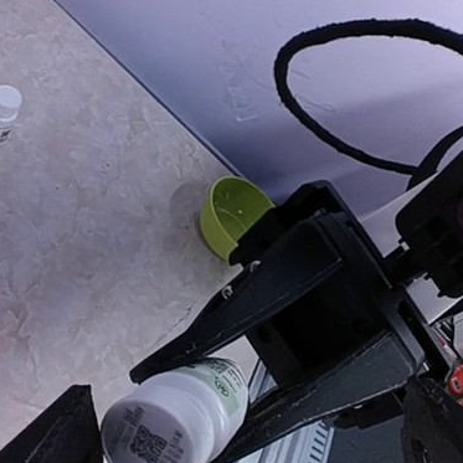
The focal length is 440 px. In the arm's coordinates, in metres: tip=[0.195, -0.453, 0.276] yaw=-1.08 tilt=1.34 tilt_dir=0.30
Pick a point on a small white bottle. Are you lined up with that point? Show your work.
Small white bottle: at (176, 421)
Where the gripper would land, going straight down: (222, 418)
Offset right in the picture ≈ -0.016 m
Offset up in the picture ≈ -0.005 m
Picture right, in the arm's axes = (cos(yaw), sin(yaw)) = (cos(-1.08), sin(-1.08)) = (0.471, -0.882)
Picture up, in the arm's axes = (-sin(yaw), cos(yaw)) = (0.882, 0.471)
Move = offset right · picture right + offset up · picture up = -0.016 · (0.471, -0.882) + (-0.005) · (0.882, 0.471) = (-0.012, 0.012) m
New position = tip + move = (0.195, -0.453) + (-0.012, 0.012) = (0.183, -0.441) m
Length of the move = √((-0.012)² + 0.012²) = 0.017 m
Lined up (within 0.02 m)? 0.017 < 0.02, so yes
